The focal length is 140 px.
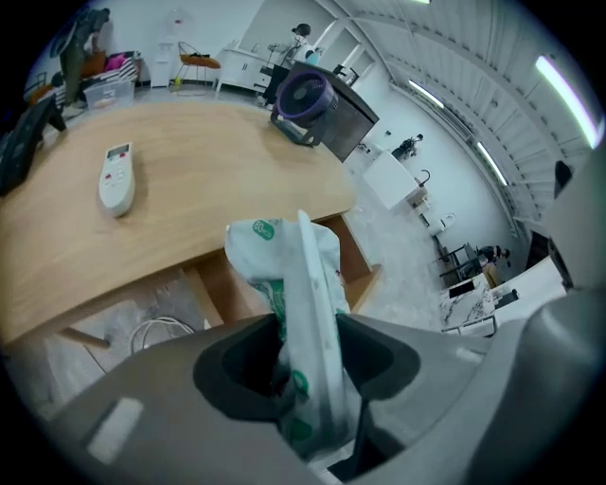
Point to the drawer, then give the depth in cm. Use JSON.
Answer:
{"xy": [359, 259], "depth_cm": 34.6}

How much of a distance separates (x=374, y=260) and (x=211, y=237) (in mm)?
1163

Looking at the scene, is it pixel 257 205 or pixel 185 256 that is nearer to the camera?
pixel 185 256

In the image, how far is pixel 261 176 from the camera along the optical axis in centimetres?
20.4

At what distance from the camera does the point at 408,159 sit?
352.2cm

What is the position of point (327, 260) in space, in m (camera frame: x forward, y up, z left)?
(0.112, -0.012, -0.017)

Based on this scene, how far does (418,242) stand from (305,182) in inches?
112.63

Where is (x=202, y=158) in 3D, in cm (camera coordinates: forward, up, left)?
(16.1, 12.4, 14.9)

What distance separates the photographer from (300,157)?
30.4 centimetres

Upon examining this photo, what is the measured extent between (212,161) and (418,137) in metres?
5.57

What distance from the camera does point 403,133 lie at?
3.32m

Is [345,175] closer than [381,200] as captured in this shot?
Yes

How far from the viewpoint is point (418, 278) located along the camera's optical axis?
56.84 inches

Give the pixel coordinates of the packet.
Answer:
(298, 285)

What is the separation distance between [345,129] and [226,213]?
4.257 ft

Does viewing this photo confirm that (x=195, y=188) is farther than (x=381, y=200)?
No

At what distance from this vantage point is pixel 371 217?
145.8 cm

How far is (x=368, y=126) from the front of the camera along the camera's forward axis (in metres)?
1.04

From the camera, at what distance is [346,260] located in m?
0.36
